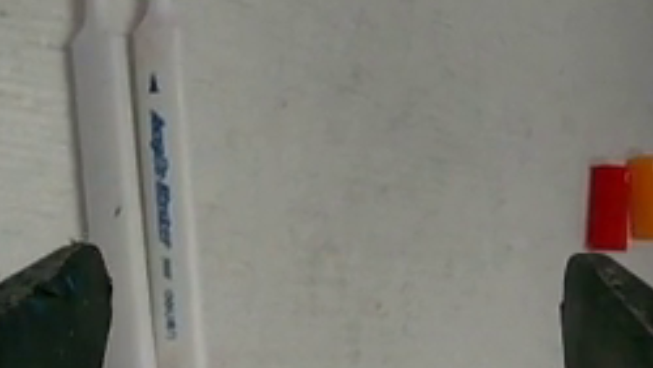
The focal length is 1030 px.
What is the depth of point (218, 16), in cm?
26.7
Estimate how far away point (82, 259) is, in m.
0.144
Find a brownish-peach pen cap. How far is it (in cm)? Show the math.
Location: (651, 181)
Endpoints: (647, 155), (651, 238)
Apparent span = √((651 - 647)² + (238 - 155)²) = 83 px
Real span ≈ 3.0 cm
Depth = focal length · real span / apparent span = 1030 · 3.0 / 83 = 37.2 cm
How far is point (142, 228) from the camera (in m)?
0.248
